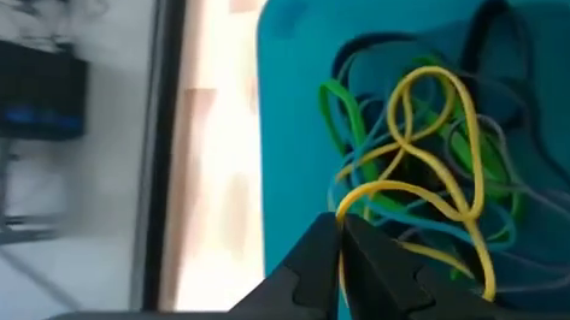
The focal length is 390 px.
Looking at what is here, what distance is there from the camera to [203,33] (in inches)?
12.31

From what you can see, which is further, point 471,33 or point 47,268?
point 47,268

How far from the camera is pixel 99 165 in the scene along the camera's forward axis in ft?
7.535

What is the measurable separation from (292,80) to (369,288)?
127mm

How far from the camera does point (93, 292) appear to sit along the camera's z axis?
7.525ft

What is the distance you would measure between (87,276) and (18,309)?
1.151 m

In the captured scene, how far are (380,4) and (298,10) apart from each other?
0.123 feet

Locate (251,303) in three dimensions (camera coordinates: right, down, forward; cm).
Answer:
(-0.5, 2.2, 6.0)

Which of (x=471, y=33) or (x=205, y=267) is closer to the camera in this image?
(x=471, y=33)

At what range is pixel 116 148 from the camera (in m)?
2.182

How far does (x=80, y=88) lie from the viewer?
2.368m

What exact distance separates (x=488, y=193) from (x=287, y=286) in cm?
12.5

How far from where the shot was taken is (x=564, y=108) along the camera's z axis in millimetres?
149

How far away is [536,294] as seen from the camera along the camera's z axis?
153 mm

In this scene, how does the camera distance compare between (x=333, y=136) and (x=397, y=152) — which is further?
(x=333, y=136)

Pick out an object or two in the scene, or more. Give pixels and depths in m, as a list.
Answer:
- bin (291, 123): 0.181 m

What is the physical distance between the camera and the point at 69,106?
7.648 ft

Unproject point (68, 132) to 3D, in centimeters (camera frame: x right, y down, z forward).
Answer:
(-127.0, -15.8, 234.5)
